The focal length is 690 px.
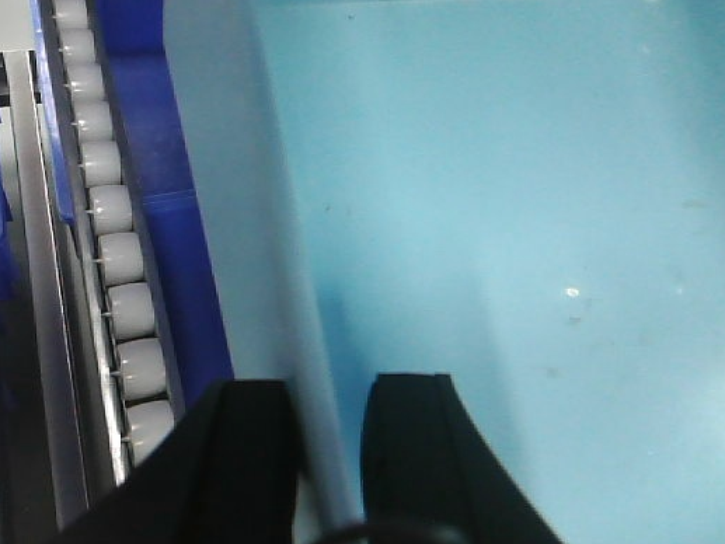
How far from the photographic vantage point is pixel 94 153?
0.435 m

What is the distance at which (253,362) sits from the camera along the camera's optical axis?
0.146 m

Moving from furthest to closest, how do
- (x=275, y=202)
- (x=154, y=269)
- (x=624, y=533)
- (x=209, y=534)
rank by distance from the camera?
(x=154, y=269), (x=624, y=533), (x=275, y=202), (x=209, y=534)

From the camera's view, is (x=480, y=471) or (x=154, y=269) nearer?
(x=480, y=471)

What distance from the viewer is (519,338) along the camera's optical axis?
0.222 m

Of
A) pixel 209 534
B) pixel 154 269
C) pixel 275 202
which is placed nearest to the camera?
pixel 209 534

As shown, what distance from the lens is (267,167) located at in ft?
0.377

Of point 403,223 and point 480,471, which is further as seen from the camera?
point 403,223

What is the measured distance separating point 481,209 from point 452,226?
1.2cm

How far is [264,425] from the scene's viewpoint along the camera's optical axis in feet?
0.320

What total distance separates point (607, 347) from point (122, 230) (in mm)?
291

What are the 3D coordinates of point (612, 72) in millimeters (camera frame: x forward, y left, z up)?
(253, -90, 72)

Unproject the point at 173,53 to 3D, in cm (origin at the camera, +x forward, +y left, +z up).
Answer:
(19.5, 5.5, 6.3)

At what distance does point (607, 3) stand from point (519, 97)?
0.058 meters

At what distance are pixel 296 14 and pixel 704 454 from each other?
191mm

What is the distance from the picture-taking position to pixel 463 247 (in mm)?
223

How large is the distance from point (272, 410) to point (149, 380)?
290mm

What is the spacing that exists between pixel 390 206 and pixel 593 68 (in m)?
0.097

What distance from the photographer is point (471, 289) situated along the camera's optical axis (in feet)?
0.722

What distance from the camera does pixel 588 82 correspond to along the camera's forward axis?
0.249 meters

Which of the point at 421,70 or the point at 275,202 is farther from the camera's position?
the point at 421,70

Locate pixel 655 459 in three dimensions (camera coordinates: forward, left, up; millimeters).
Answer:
(224, -89, -57)

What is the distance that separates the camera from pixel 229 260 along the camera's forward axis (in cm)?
16.0
